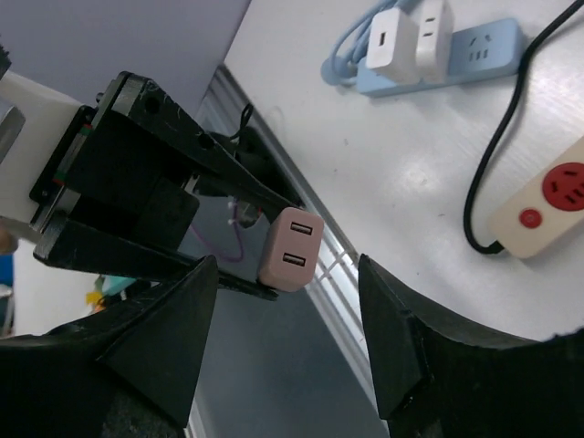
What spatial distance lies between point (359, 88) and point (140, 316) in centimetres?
40.3

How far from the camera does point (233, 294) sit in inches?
25.51

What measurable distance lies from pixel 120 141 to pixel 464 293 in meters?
0.326

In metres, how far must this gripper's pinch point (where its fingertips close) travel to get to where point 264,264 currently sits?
0.053

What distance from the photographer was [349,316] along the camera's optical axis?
1.485ft

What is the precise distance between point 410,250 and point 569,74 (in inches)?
8.40

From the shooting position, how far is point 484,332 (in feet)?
0.236

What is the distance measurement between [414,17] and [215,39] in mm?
427

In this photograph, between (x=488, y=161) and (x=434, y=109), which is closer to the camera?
(x=488, y=161)

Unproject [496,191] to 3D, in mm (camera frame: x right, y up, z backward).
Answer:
(186, 25, -334)

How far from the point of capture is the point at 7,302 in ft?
7.066

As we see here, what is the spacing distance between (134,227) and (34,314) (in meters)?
2.378

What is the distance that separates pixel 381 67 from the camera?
34.5 cm

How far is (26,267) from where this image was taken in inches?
86.63

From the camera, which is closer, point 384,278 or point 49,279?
point 384,278

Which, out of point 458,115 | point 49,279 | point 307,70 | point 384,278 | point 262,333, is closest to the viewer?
point 384,278

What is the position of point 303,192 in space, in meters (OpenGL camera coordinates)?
(0.006, 0.037, -0.528)

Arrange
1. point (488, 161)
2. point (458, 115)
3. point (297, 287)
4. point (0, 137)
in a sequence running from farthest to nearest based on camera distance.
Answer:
point (458, 115)
point (488, 161)
point (297, 287)
point (0, 137)

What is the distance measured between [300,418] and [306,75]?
501mm

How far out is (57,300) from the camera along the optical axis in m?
1.777

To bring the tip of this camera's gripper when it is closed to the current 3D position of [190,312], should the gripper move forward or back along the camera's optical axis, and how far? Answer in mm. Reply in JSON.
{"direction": "back", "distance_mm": 39}

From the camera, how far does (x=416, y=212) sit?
39.5 centimetres

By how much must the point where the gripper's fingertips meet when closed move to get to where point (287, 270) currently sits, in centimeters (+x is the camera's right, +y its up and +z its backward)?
(-0.1, -1.0, -4.1)

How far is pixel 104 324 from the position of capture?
3.01 inches

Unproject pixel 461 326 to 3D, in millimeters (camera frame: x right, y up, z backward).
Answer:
(35, -23, -76)

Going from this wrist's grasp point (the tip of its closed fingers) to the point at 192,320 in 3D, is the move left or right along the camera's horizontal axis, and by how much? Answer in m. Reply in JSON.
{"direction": "left", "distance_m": 0.028}

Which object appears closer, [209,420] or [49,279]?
[209,420]
